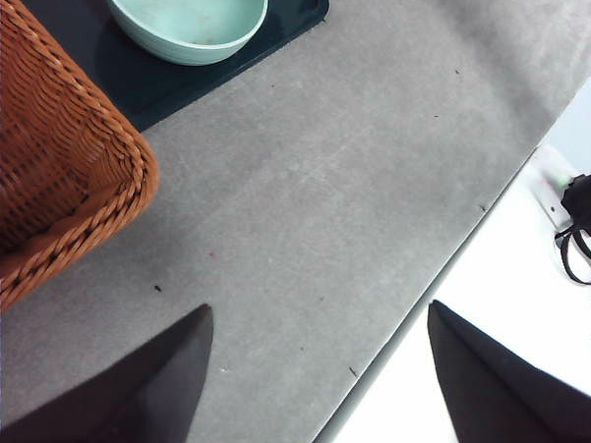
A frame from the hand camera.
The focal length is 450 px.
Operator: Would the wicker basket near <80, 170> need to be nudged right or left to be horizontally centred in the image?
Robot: right
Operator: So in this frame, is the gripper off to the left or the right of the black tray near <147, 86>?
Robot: right
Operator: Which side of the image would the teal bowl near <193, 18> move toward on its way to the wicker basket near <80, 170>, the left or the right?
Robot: left
